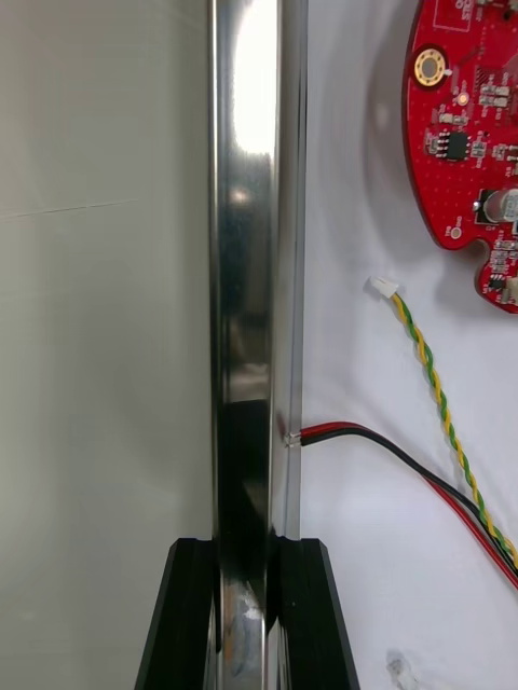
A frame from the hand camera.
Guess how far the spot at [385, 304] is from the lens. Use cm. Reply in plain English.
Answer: The spot at [385, 304] lies at roughly 10.4 cm from the camera.
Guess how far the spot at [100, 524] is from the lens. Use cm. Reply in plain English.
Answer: The spot at [100, 524] lies at roughly 11.8 cm from the camera.
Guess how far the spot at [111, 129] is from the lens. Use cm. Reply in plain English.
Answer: The spot at [111, 129] lies at roughly 9.3 cm from the camera.
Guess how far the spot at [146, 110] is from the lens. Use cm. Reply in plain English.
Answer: The spot at [146, 110] lies at roughly 9.2 cm from the camera.
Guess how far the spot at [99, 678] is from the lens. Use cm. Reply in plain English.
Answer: The spot at [99, 678] lies at roughly 13.4 cm from the camera.
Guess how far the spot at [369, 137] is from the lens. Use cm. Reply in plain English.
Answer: The spot at [369, 137] lies at roughly 9.4 cm from the camera.
